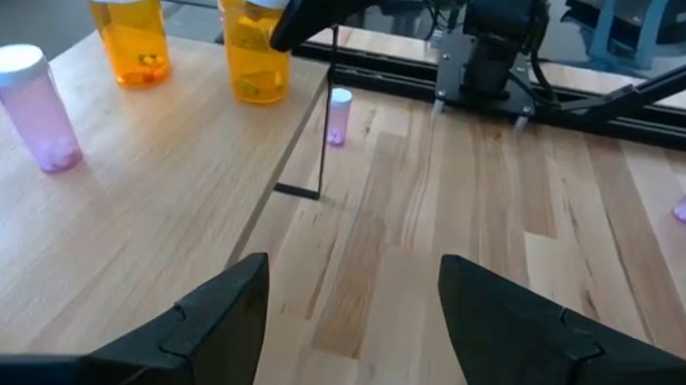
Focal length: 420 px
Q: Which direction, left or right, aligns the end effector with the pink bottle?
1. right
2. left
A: 2
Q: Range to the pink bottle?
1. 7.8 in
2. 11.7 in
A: 1
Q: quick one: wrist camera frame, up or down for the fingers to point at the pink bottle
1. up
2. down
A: 1
